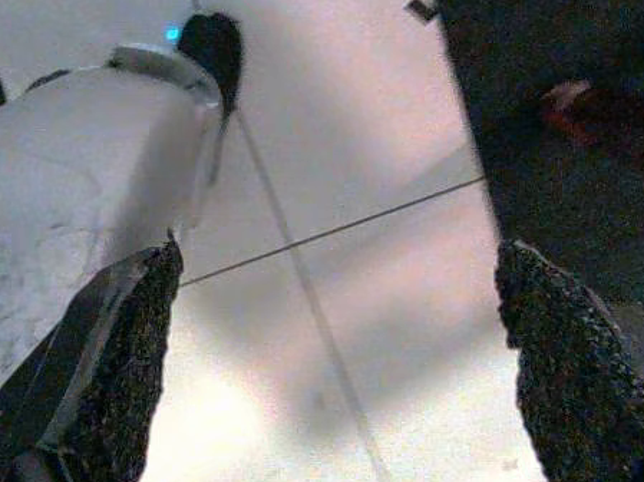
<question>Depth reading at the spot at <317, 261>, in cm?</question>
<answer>69.2 cm</answer>
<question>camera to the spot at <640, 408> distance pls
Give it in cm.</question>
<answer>7.7 cm</answer>
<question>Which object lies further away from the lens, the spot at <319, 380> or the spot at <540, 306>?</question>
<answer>The spot at <319, 380></answer>
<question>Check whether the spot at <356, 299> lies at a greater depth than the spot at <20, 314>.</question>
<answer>Yes</answer>
